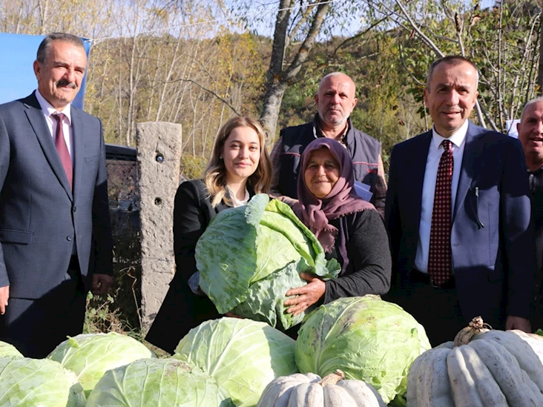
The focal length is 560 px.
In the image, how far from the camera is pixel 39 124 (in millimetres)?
3270

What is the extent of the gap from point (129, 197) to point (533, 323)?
4.49m

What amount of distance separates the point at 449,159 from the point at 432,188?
0.61 ft

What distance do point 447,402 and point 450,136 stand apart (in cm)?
196

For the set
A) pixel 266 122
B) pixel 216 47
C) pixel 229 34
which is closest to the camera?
pixel 266 122

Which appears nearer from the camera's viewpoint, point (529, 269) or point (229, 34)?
point (529, 269)

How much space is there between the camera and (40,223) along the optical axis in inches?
126

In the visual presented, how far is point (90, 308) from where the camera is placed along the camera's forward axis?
5882 millimetres

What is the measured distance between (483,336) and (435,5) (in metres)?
6.14

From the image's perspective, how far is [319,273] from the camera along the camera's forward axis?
7.31ft

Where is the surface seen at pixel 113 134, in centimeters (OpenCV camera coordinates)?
(-674, -294, 2359)

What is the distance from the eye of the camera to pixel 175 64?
21751 millimetres

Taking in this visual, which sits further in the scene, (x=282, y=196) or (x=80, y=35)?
(x=80, y=35)

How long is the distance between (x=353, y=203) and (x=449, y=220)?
1.87ft

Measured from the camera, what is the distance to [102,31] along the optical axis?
19.5 meters

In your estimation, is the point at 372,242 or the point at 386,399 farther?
the point at 372,242

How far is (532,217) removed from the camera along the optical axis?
3.35 meters

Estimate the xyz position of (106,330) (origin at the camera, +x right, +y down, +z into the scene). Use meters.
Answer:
(-1.77, 1.36, 5.94)

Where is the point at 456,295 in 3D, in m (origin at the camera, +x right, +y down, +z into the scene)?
(0.96, 0.48, 2.89)

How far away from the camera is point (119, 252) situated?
608 cm

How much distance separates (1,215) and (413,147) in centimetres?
242

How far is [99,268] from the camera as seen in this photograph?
3.55 metres

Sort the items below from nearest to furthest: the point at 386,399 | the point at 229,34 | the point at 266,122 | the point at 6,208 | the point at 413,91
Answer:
the point at 386,399 < the point at 6,208 < the point at 413,91 < the point at 266,122 < the point at 229,34
